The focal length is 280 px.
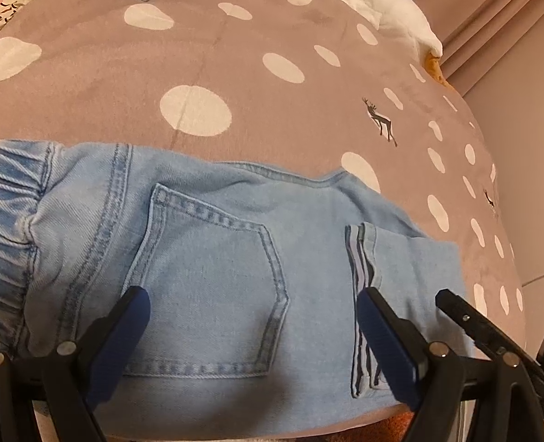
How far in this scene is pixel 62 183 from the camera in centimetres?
9.9

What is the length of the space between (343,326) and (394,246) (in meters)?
0.110

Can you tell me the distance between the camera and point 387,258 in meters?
0.257

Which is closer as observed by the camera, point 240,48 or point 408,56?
point 240,48

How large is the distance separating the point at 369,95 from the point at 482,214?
1.469ft

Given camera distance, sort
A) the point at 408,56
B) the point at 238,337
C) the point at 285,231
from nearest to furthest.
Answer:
the point at 238,337
the point at 285,231
the point at 408,56

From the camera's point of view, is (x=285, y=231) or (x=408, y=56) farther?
(x=408, y=56)

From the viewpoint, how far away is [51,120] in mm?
153

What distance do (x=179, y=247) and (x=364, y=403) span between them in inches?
6.93

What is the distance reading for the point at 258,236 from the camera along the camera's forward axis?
0.615ft

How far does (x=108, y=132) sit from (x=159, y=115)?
4.8 cm

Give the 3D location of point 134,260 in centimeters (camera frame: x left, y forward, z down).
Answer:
(6.8, 12.8, 2.0)

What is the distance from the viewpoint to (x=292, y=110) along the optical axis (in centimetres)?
31.4

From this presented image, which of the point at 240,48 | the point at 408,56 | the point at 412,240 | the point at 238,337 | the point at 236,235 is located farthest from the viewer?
the point at 408,56

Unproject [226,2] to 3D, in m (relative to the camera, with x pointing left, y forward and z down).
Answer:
(0.079, 0.406, -0.407)

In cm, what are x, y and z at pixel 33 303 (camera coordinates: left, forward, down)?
(9.6, 8.1, 3.5)

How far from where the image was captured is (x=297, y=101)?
1.086 feet

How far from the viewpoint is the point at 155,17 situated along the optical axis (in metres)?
0.276

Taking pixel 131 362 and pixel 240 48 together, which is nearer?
pixel 131 362

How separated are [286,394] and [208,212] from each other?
0.396ft

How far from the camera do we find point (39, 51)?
16.3cm

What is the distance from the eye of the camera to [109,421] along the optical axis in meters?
0.090

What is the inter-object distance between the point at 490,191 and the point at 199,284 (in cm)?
102.2
